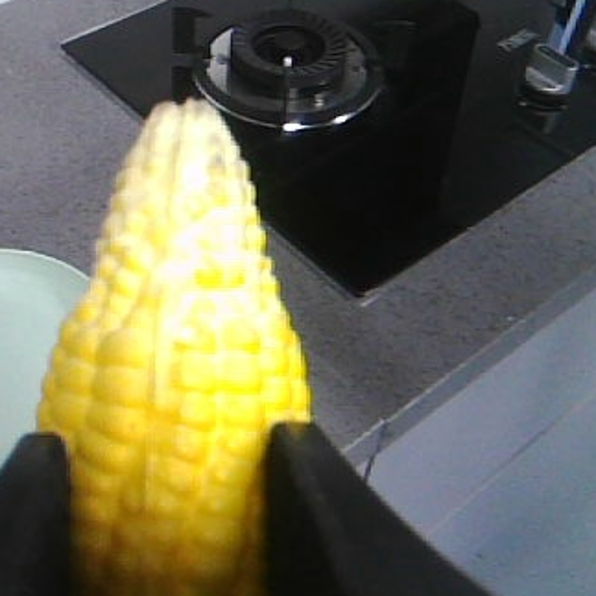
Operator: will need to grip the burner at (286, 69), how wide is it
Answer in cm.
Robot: For the burner at (286, 69), the width is 17 centimetres.
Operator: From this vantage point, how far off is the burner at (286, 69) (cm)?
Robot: The burner at (286, 69) sits 81 centimetres from the camera.
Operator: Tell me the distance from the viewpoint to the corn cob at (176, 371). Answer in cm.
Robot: The corn cob at (176, 371) appears at a camera distance of 11 centimetres.
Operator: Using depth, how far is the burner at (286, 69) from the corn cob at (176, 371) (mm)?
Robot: Taking depth into account, the burner at (286, 69) and the corn cob at (176, 371) are 726 millimetres apart.
